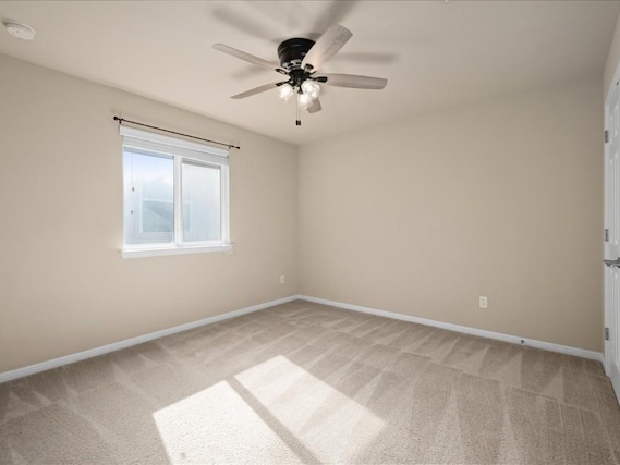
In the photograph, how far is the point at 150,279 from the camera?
332cm

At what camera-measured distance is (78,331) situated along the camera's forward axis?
280 cm

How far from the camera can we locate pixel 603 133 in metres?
2.73

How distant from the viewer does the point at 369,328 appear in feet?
12.1

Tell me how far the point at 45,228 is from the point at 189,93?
5.77ft

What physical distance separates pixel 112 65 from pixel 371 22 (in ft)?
6.87

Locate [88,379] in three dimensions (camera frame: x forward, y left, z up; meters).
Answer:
(2.45, 1.73, -1.15)

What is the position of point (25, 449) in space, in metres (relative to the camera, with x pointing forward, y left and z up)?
(1.68, 1.54, -1.17)

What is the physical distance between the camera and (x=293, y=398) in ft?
7.22

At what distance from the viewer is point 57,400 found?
2155 millimetres

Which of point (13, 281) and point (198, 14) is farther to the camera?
point (13, 281)

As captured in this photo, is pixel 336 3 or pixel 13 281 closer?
pixel 336 3

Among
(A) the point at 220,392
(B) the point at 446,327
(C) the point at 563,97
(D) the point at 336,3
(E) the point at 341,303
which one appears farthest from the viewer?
(E) the point at 341,303

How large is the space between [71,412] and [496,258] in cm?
382

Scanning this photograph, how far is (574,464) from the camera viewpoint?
159cm

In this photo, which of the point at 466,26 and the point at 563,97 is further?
the point at 563,97

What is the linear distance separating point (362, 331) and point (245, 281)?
5.62 feet

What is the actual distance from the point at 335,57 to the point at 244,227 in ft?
8.17

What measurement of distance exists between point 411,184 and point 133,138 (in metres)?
3.13

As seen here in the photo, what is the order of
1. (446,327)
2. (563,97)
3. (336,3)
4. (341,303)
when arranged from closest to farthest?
1. (336,3)
2. (563,97)
3. (446,327)
4. (341,303)

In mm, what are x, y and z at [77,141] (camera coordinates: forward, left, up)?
(2787, 2071, 815)

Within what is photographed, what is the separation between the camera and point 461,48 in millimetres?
2365

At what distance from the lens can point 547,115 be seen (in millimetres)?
3002
